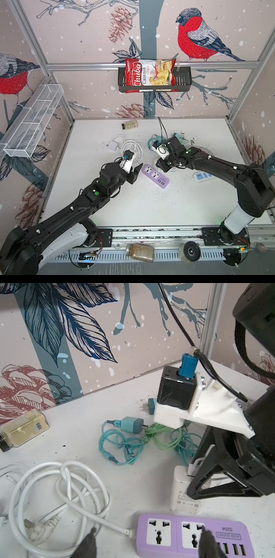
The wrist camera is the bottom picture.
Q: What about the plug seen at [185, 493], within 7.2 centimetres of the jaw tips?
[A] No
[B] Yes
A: [A]
